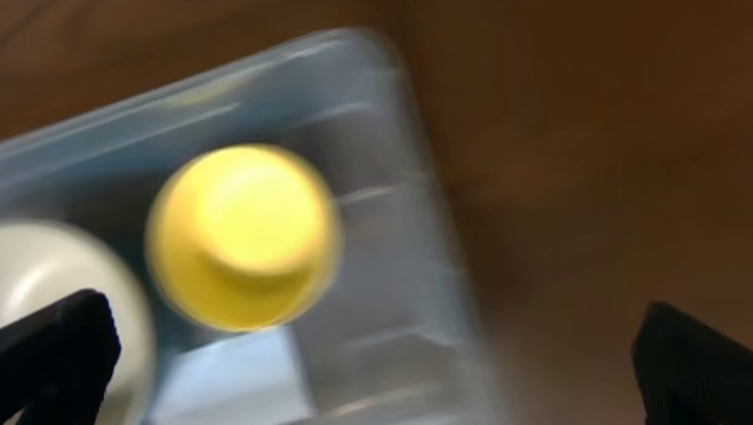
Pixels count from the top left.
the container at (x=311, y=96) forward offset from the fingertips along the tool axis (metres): 0.283
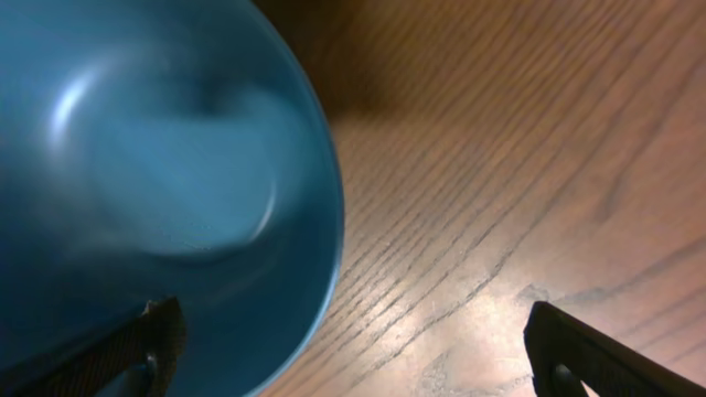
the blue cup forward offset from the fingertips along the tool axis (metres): 0.084
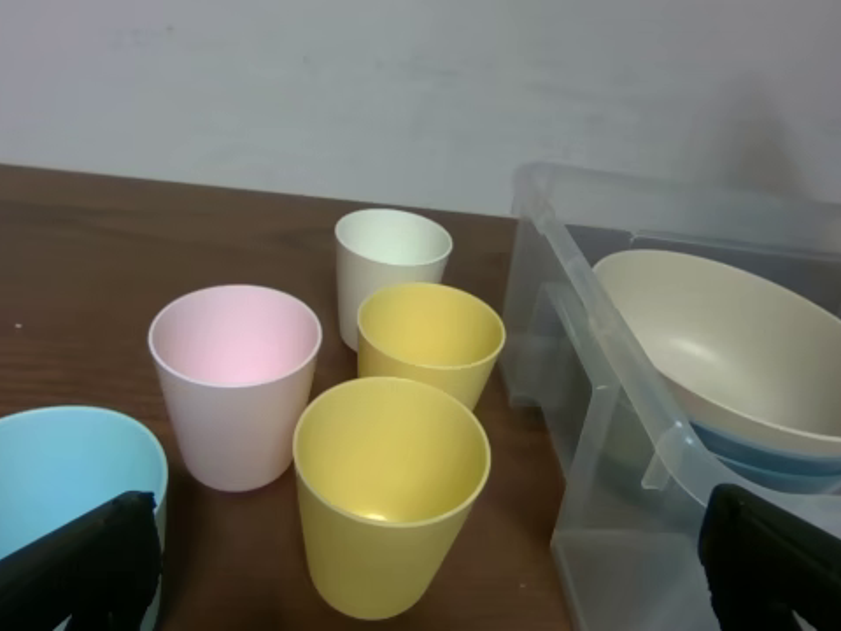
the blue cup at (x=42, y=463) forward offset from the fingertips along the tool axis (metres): 0.092
